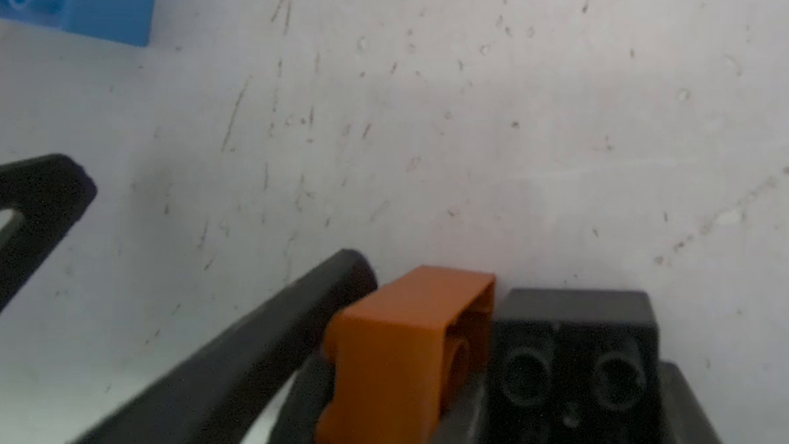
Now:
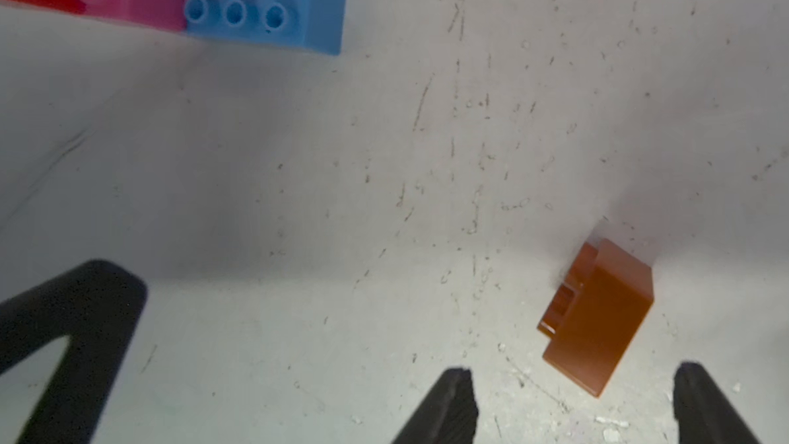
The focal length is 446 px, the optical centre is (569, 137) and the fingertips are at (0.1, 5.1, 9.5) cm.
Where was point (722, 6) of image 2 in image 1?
out of view
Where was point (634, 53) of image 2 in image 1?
[501, 64]
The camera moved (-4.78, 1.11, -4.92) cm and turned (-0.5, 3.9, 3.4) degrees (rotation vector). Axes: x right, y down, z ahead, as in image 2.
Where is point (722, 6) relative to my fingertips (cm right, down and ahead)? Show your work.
Same point in image 1: out of view, so can't triangulate
Depth ≈ 15.3 cm
Right of the camera ≈ 5.3 cm
Down from the camera ≈ -4.2 cm
Offset = (right, down, depth) − fingertips = (5.3, -4.2, 15.3) − (0.1, 5.1, 9.5) = (5.2, -9.3, 5.8) cm
Between the fingers? no
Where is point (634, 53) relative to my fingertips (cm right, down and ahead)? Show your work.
Same point in image 1: (501, 64)
Lens distortion: small
With the camera's turn undone = (501, 64) rotated by (0.5, -3.9, -3.4) degrees = (465, 64)
Disparity in x = 465 − 634 = -169 px
Pixels from centre = 465 − 569 = -104 px
Depth = (focal length × move right − pixels from centre × move ahead) / disparity = (446 × (-4.78) − (-104) × (-4.92)) / (-169) = (-2131.88 − 511.68) / (-169) = -2643.56 / (-169) = 15.6 cm
Right of the camera ≈ 2.3 cm
Down from the camera ≈ -2.7 cm
Offset = (right, down, depth) − fingertips = (2.3, -2.7, 15.6) − (0.1, 5.1, 9.5) = (2.2, -7.8, 6.1) cm
Between the fingers? no
